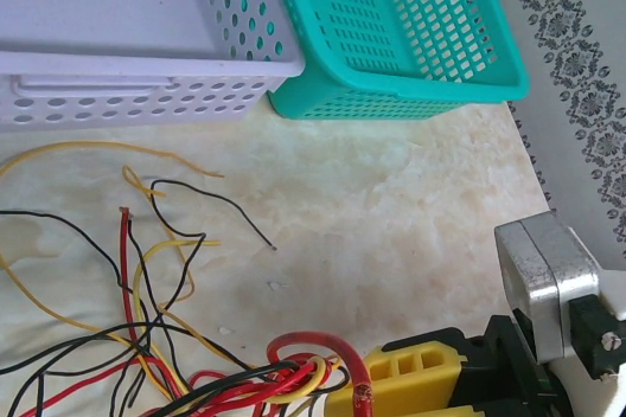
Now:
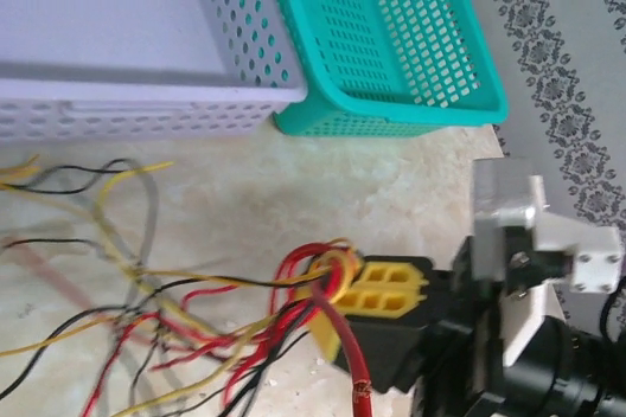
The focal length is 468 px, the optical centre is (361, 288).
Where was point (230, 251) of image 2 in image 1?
[223, 249]
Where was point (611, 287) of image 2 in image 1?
moved
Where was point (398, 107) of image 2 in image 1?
[408, 82]
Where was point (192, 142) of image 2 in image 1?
[178, 128]
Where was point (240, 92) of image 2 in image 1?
[226, 66]
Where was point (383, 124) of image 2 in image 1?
[391, 104]
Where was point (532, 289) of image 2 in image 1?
moved
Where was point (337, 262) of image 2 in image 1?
moved
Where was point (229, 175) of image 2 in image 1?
[220, 164]
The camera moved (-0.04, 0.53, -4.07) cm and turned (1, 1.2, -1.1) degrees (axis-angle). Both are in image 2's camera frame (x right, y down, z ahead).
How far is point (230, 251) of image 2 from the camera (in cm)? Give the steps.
In image 1: (223, 249)
Lens distortion: small
Without the rotation = (223, 249) rotated by (-1, -1.2, 1.1) degrees = (213, 254)
Shift in x = 213 - 230 = -17 px
Pixels from centre = 213 - 361 = -148 px
Depth = (focal length · move right - pixels from centre · move ahead) / shift = (468 · (-0.04) - (-148) · (-4.07)) / (-17) = (-18.72 - 602.36) / (-17) = -621.08 / (-17) = 36.5 cm
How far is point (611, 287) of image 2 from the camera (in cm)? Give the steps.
In image 1: it moved, so can't triangulate
Depth by eye ≈ 16.6 cm
